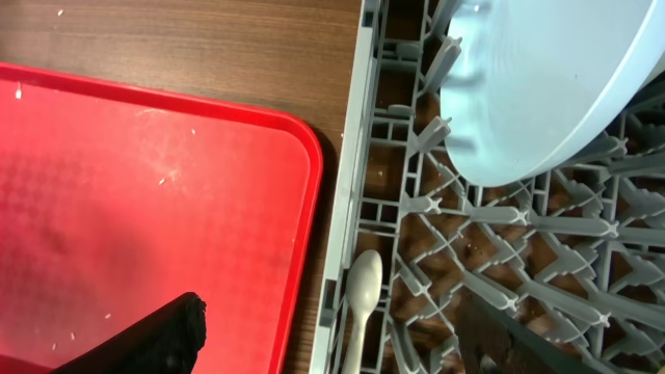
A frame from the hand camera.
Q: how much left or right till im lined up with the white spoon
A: right: 2.7cm
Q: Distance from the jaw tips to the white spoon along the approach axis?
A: roughly 14.2cm
